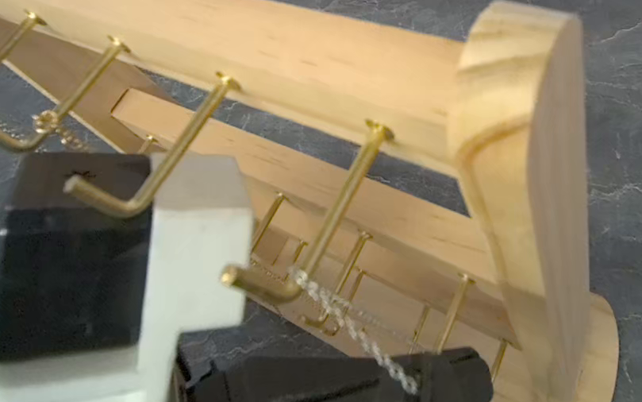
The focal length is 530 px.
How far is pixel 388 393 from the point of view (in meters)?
0.09

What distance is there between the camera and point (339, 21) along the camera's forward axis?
103mm

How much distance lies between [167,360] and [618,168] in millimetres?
310

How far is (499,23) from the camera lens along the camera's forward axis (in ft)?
0.24

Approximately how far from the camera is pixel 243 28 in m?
0.12

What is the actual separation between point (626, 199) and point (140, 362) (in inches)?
11.99

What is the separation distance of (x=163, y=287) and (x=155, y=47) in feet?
0.18

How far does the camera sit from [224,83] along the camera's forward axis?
0.416ft

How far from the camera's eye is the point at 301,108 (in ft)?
0.38

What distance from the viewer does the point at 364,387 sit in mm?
148

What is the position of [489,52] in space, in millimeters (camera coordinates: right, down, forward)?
(24, -20, 72)

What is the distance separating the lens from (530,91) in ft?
0.23

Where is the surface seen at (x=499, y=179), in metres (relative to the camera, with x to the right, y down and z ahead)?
(0.027, -0.003, 0.079)

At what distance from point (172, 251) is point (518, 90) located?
2.97 inches

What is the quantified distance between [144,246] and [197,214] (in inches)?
0.47

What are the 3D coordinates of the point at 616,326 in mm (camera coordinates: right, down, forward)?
(167, 65, 295)

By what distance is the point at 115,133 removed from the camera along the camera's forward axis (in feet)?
0.88
